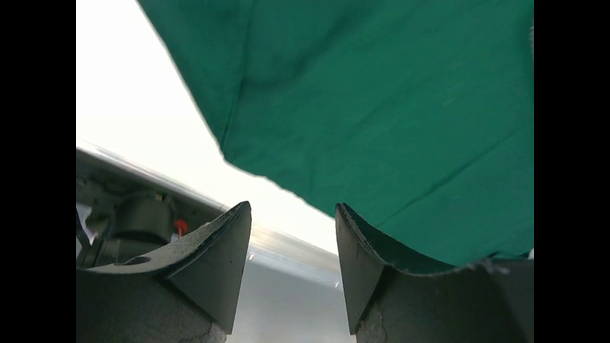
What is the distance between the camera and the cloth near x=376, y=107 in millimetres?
Maybe 326 mm.
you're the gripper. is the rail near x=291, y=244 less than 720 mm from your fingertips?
Yes
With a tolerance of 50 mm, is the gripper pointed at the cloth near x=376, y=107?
No
